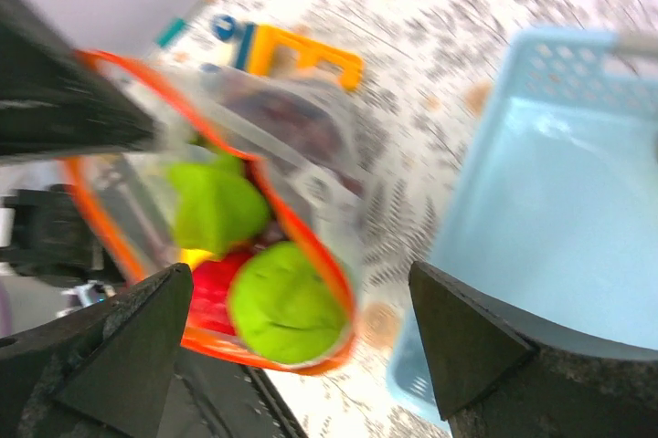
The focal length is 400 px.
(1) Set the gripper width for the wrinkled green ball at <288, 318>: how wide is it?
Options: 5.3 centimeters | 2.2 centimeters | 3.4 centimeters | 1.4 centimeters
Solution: 5.3 centimeters
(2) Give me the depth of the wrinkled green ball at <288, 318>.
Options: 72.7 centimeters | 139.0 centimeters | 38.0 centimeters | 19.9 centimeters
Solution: 19.9 centimeters
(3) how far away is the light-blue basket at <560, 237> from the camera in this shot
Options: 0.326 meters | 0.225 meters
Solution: 0.326 meters
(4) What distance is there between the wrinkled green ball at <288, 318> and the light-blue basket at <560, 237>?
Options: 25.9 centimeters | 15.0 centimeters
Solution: 25.9 centimeters
